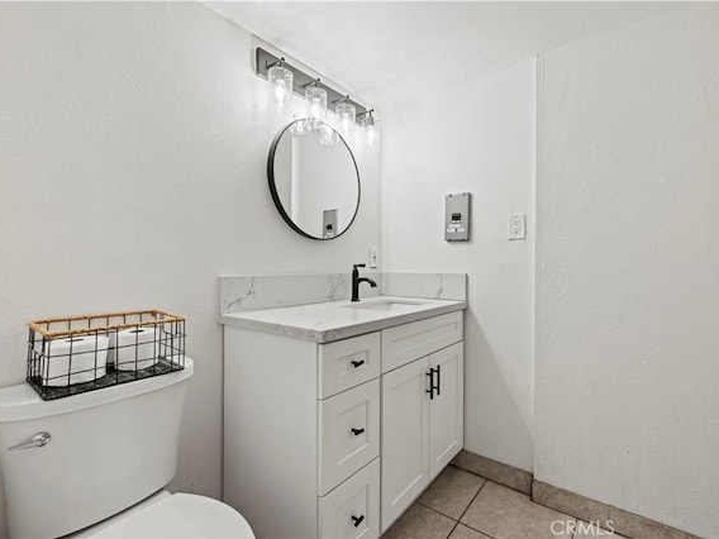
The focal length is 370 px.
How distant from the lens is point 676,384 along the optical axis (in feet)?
4.48

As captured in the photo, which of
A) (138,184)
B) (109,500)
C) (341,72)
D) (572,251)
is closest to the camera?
(109,500)

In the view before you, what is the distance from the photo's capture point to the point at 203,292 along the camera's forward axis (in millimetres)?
1429

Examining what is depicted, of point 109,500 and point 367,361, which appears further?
point 367,361

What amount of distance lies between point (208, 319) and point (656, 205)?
5.89ft

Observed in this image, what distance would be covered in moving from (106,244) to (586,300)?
1.82m

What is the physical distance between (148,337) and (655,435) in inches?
73.0

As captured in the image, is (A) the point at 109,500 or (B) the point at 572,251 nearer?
(A) the point at 109,500

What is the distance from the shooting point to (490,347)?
1.86 meters

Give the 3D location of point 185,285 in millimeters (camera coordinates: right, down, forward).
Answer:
(-630, 58, 1379)

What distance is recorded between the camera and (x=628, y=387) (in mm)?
1463

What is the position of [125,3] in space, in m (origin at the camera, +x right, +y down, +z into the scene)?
(-0.76, -0.87, 1.25)

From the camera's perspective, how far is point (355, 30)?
156cm

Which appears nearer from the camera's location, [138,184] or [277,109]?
[138,184]

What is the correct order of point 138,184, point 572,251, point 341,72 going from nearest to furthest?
point 138,184 → point 572,251 → point 341,72

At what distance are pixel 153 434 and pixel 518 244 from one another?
64.8 inches

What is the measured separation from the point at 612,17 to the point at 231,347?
1981mm

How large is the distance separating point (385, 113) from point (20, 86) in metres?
1.74

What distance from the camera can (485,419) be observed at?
6.15ft

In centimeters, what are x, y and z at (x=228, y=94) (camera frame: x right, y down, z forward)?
(-52, -71, 152)

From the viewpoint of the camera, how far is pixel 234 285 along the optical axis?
1507mm

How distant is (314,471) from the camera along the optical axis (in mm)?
1108

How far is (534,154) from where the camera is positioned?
1732mm
